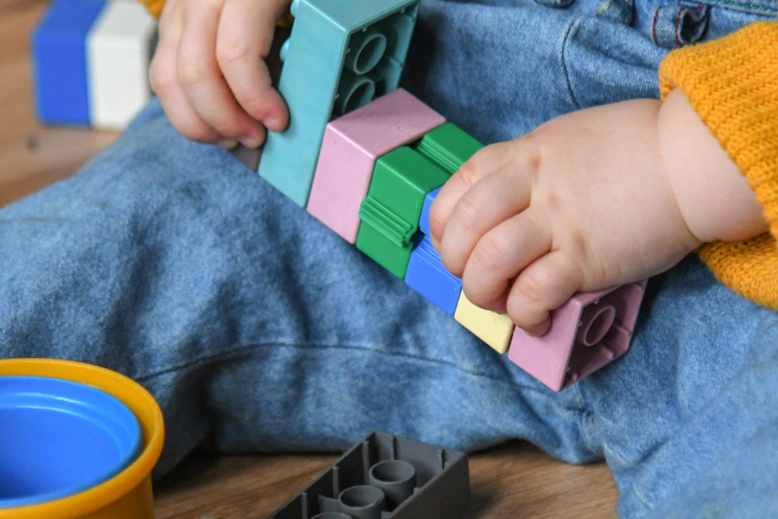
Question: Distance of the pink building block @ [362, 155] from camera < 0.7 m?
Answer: yep

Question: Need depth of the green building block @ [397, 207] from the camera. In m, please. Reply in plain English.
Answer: Looking through the camera, the green building block @ [397, 207] is about 0.421 m away.

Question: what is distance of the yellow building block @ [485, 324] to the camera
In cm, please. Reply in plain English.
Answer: The yellow building block @ [485, 324] is at a depth of 41.7 cm.

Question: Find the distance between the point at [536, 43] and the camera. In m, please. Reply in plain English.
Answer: In this image, the depth of the point at [536, 43] is roughly 0.438 m.

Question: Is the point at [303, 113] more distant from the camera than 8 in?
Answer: yep

